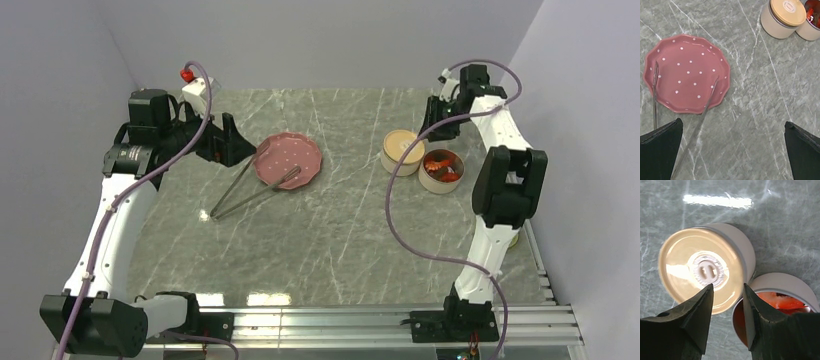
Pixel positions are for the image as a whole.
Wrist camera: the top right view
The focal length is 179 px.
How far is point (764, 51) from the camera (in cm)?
52.5
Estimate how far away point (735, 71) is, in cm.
48.0
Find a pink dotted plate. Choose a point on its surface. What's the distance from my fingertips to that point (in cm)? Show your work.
Where the fingertips would meet: pixel (732, 124), depth: about 14.9 cm
Pink dotted plate: pixel (686, 73), depth: about 42.5 cm
Forward = object depth - fingertip depth = 42.5 - 14.9 = 27.6 cm
Right of the fingertips: about -12.3 cm
Down from the fingertips: about -9.1 cm
Total distance = sqrt(forward^2 + right^2 + down^2) = sqrt(27.6^2 + (-12.3)^2 + (-9.1)^2) = 31.6 cm
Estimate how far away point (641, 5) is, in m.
0.44
